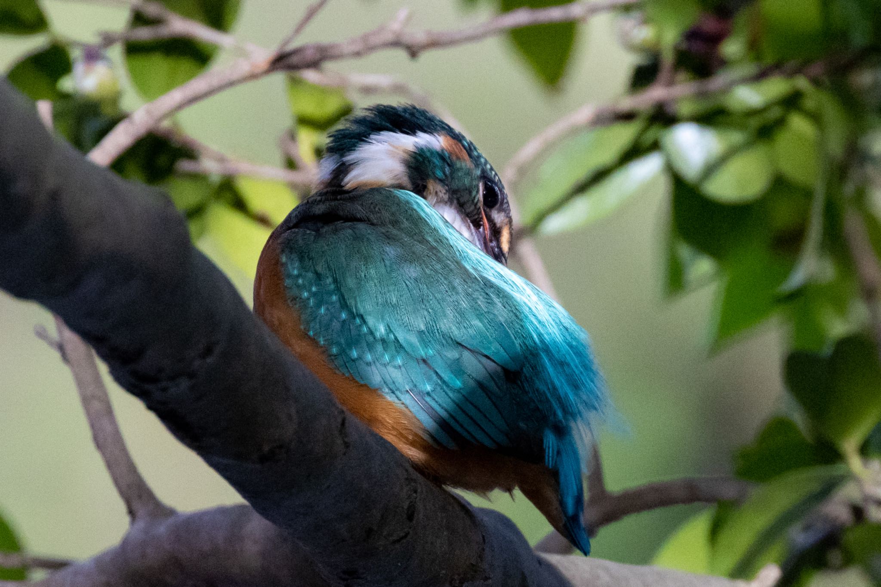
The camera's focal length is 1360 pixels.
[INFO] more distant: the kingfisher or the surface at column 173, row 376: kingfisher
[INFO] the surface at column 255, row 460/the surface at column 511, row 308 farther from lens: surface at column 511, row 308
[INFO] Euclidean distance the surface at column 255, row 460 to the kingfisher at column 433, row 316 (inches): 3.4
[INFO] the surface at column 374, row 375 distance from lens (inches): 12.3
[INFO] true distance the surface at column 173, row 376 to the surface at column 374, row 375 (inches): 3.8
